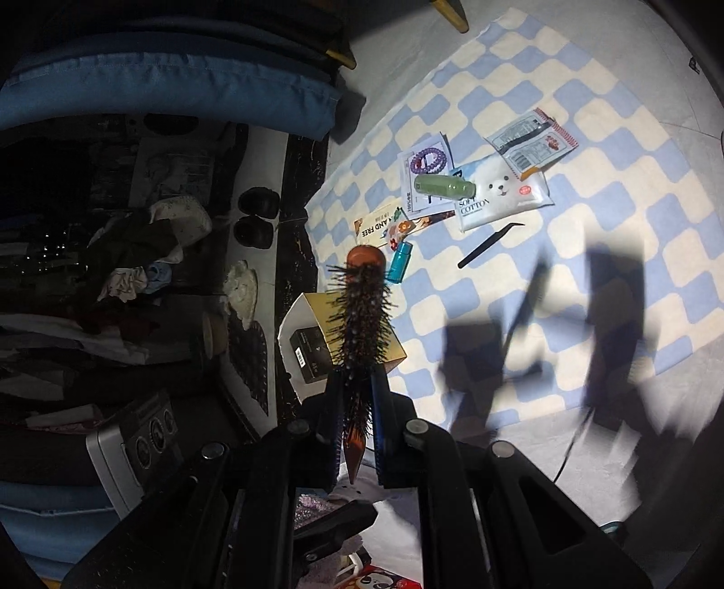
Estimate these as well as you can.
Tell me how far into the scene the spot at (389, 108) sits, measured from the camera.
451 millimeters

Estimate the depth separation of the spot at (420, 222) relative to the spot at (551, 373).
146 millimeters

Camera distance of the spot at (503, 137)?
278 millimeters

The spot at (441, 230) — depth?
399 millimeters

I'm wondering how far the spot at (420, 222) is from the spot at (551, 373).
299 millimeters

